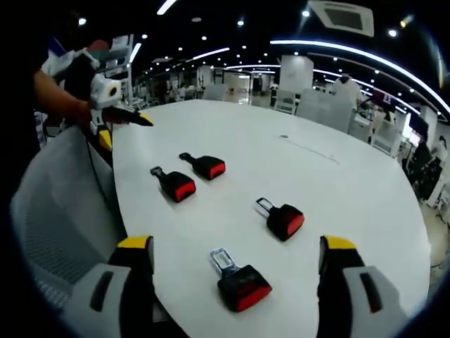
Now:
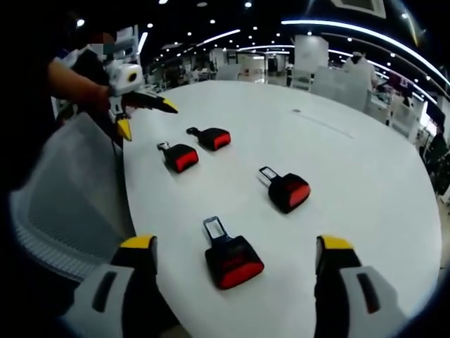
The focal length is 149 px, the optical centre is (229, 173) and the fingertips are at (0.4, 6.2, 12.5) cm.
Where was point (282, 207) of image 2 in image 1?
[280, 235]
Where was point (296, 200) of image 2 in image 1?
[293, 229]
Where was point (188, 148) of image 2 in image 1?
[185, 177]
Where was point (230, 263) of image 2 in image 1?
[243, 290]
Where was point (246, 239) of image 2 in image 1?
[254, 267]
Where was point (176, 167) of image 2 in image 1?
[174, 197]
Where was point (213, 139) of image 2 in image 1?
[209, 168]
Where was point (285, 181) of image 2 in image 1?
[282, 212]
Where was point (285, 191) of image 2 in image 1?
[282, 222]
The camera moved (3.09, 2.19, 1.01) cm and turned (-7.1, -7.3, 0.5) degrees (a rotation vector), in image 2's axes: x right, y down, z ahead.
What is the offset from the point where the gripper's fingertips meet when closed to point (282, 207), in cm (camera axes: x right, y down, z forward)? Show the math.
Match in image 1: (280, 235)
Lens distortion: too large to triangulate
Depth ≈ 18.8 cm
Right of the camera ≈ 7.0 cm
Down from the camera ≈ 4.5 cm
From the fingertips = (right, down, depth) - fingertips = (7.0, 4.5, 18.8) - (0.4, 6.2, 12.5) = (6.6, -1.7, 6.3) cm
If I closed now, would that point be between the fingertips? no
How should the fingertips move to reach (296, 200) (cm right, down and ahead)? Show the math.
Match in image 1: (293, 229)
Lens distortion: too large to triangulate
Depth ≈ 17.9 cm
Right of the camera ≈ 8.7 cm
Down from the camera ≈ 3.5 cm
From the fingertips = (right, down, depth) - fingertips = (8.7, 3.5, 17.9) - (0.4, 6.2, 12.5) = (8.3, -2.7, 5.4) cm
If I closed now, would that point be between the fingertips? no
